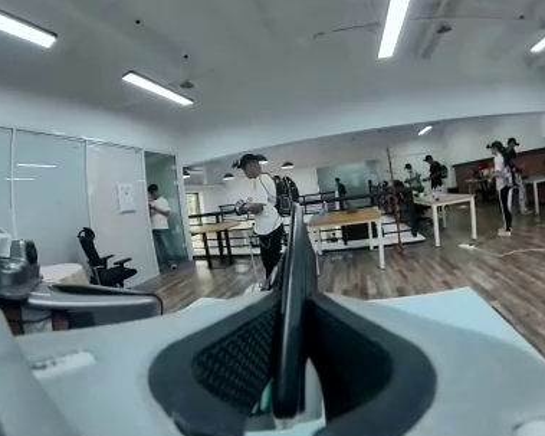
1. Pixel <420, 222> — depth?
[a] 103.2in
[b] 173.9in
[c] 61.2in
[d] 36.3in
b
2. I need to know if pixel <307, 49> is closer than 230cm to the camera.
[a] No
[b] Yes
a
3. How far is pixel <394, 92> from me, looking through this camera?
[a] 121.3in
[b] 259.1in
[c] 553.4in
a
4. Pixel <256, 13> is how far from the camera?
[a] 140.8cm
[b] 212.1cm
b
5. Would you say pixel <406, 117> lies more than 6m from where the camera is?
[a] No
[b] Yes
a
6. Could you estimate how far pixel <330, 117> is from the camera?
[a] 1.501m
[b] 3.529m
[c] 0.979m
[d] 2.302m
b
